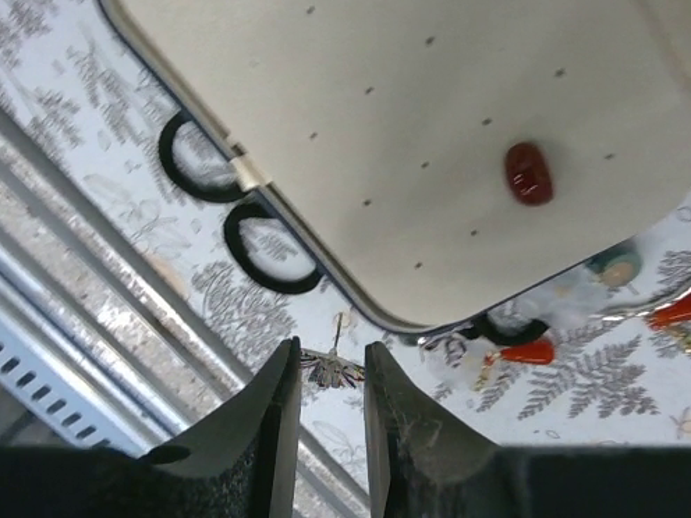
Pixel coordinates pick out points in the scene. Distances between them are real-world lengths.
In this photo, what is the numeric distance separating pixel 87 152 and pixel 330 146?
113mm

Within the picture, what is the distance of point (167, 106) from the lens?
7.85 inches

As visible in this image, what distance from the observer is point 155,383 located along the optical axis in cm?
27.1

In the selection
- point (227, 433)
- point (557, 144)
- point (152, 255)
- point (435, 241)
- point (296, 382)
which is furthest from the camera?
point (152, 255)

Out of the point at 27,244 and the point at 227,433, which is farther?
the point at 27,244

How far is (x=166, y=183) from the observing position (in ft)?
0.706

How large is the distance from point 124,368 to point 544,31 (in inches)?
9.30

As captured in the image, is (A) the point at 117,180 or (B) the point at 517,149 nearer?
(B) the point at 517,149

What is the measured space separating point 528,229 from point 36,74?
18.4 centimetres

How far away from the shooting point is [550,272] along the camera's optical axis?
0.163 meters

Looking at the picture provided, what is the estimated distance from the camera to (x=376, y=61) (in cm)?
14.5

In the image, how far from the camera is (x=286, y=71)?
152 millimetres

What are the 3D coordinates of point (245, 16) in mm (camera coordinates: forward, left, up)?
(147, 27, 65)

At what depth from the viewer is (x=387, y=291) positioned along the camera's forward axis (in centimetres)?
17.9

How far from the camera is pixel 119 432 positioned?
0.957ft

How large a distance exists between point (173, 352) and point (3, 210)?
0.098 meters

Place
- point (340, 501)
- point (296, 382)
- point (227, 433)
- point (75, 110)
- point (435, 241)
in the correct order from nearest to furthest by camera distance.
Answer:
point (227, 433) → point (296, 382) → point (435, 241) → point (75, 110) → point (340, 501)

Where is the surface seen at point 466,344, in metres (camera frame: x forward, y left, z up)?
(0.215, -0.047, -0.034)

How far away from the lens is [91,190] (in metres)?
0.224

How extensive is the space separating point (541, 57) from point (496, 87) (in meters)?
0.012

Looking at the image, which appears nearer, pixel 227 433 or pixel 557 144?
pixel 227 433

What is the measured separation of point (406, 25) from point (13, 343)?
25.1cm

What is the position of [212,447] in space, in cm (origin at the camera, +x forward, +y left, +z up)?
(7.5, 1.9, -2.6)
